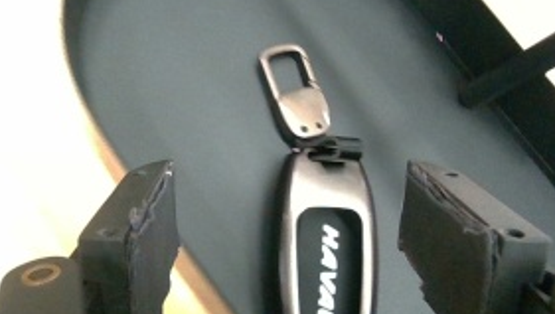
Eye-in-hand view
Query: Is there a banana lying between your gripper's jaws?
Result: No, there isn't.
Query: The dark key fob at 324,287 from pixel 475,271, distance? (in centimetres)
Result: 9.1
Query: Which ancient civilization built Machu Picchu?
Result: The Inca
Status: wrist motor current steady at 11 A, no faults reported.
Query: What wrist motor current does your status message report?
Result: 11 A
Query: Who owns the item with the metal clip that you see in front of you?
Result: I can't tell who owns it from a photo.
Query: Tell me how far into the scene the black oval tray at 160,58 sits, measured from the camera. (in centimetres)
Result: 18.4
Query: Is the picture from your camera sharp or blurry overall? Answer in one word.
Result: Blurry
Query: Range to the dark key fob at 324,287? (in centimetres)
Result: 15.8
